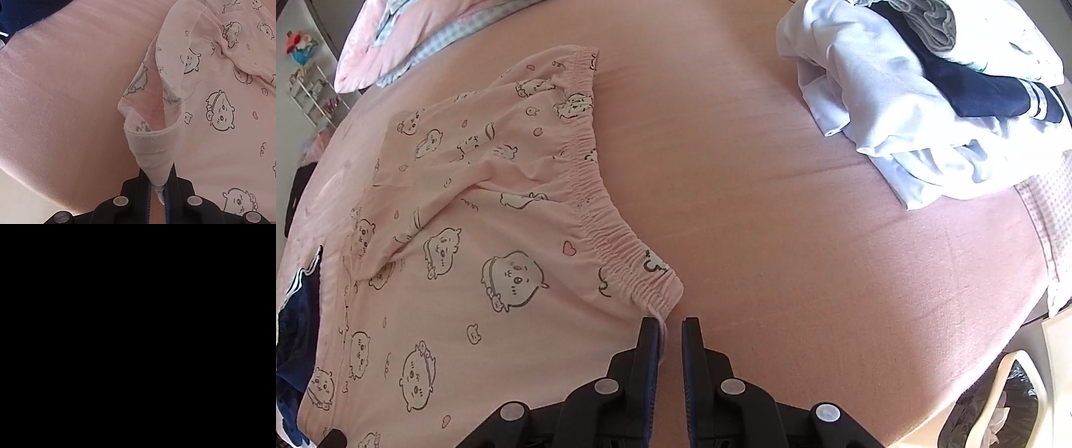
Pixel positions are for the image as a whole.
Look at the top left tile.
The distance between the lens and the surface at (201,153) is 15.2 centimetres.
The distance between the lens and the pink bed near (50,93) is 15.2 centimetres.
The distance between the lens and the surface at (199,50) is 19.4 centimetres.
The distance between the lens and the surface at (274,57) is 23.6 centimetres.
The distance between the lens and the surface at (3,60) is 15.0 centimetres.
